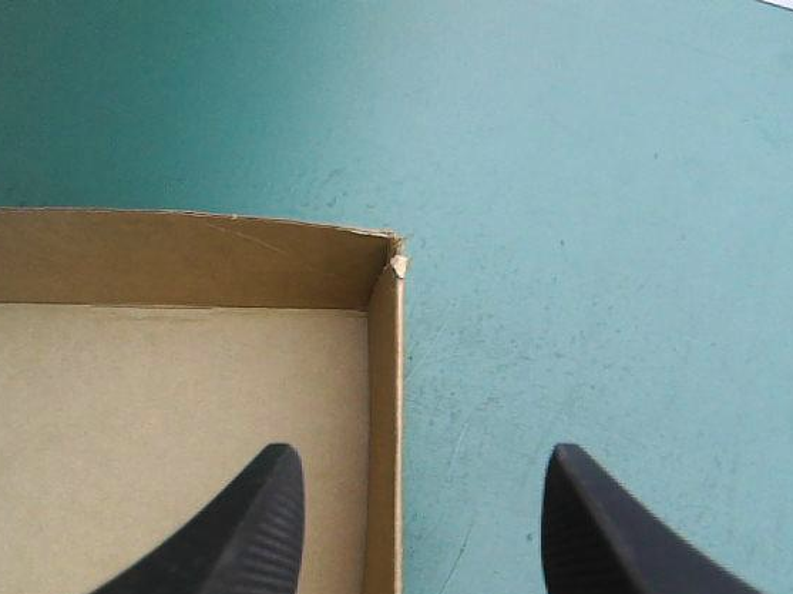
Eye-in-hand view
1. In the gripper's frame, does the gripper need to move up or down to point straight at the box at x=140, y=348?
It's down in the gripper's frame.
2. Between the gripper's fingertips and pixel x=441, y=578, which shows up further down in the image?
In the image, pixel x=441, y=578 appears further down.
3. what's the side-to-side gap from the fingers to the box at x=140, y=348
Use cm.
Something like 14.0 cm to the left.
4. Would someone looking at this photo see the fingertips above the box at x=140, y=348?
No.
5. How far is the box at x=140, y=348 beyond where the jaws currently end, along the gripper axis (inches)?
That'd be 8.9 in.
